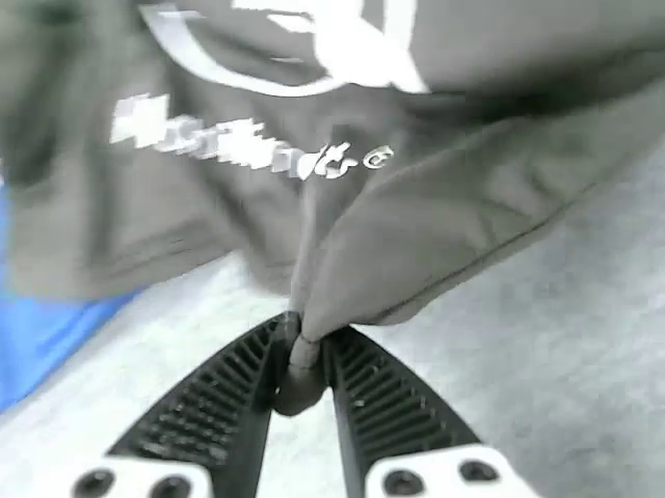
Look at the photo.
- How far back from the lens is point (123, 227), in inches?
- It's 7.6 in away.
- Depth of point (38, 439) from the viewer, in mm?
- Maybe 258 mm.
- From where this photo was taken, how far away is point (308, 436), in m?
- 0.244 m or so.
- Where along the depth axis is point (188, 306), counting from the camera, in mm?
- It's 247 mm away.
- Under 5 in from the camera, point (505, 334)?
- No
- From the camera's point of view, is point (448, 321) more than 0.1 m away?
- Yes
